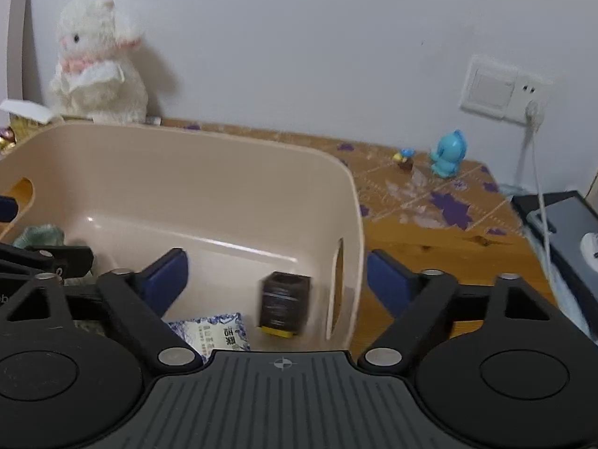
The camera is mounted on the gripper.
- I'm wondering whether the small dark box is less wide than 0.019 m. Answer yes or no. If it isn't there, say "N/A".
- no
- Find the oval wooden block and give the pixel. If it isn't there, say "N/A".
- N/A
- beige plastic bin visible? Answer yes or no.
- yes
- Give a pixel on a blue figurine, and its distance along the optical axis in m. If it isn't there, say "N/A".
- (x=448, y=155), 0.48 m
